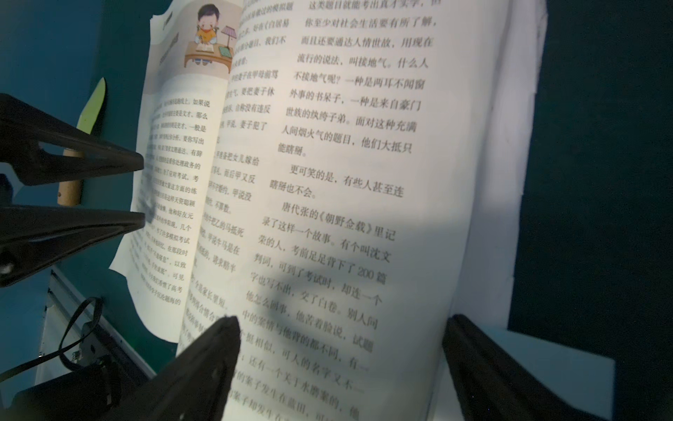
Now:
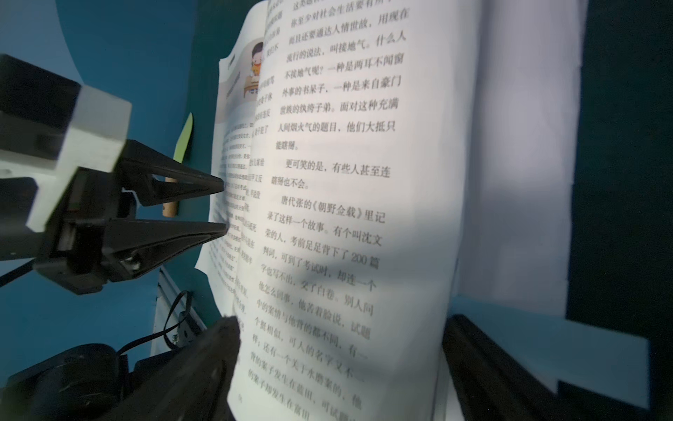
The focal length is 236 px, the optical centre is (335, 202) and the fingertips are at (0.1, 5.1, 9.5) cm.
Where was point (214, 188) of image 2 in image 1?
[131, 164]
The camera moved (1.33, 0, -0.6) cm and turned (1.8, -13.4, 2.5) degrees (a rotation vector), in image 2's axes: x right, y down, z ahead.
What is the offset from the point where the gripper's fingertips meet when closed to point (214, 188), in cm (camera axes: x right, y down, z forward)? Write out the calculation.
In image 1: (131, 164)
Lens distortion: small
Corrected for the turn = (131, 164) rotated by (-1.8, 13.4, -2.5) degrees = (212, 183)
Parallax in y = 183 - 188 = -5 px, too small to triangulate
Depth by eye ≈ 22.7 cm
Right of the camera = (x - centre x) · depth / focal length = (214 - 335) · 22.7 / 236 = -11.6 cm
Down from the camera = (y - centre y) · depth / focal length = (188 - 202) · 22.7 / 236 = -1.3 cm
Offset = (right, down, depth) - fingertips = (-11.6, -1.3, 22.7) - (0.1, 5.1, 9.5) = (-11.7, -6.4, 13.2) cm
Would the fingertips close on that exact spot? no
